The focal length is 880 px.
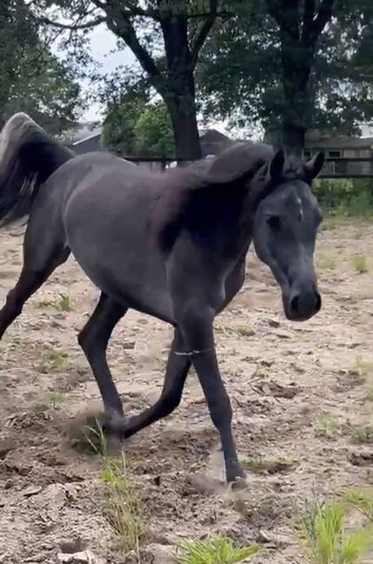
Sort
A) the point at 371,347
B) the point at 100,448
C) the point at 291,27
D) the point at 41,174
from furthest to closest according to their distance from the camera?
the point at 291,27
the point at 371,347
the point at 41,174
the point at 100,448

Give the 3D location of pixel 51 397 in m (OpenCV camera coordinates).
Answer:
(-0.76, 0.65, 4.98)

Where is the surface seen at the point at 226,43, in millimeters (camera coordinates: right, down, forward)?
(1040, -6195, 23000)

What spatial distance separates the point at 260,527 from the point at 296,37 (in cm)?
2069

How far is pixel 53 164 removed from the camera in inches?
204

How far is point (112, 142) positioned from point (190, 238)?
26.1 metres

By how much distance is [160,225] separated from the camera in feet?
12.9

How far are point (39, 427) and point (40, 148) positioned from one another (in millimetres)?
1684

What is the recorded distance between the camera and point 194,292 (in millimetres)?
3746

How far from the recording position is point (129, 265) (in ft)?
13.5

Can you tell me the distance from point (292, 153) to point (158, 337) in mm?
2950

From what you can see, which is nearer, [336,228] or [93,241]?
[93,241]

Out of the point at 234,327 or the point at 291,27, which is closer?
the point at 234,327

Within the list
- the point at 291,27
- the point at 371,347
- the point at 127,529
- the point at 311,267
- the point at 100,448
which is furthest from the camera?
the point at 291,27

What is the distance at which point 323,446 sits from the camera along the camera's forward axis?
4141 mm

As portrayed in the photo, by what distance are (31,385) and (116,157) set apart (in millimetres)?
1450

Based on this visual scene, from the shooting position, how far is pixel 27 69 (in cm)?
2291

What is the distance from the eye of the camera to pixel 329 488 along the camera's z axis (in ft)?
11.4

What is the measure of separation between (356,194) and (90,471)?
17.0 metres

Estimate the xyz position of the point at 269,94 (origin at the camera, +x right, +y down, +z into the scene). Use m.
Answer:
(2.03, -4.61, 21.70)

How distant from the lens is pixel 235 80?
2208 centimetres

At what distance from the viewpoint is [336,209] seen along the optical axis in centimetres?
1762
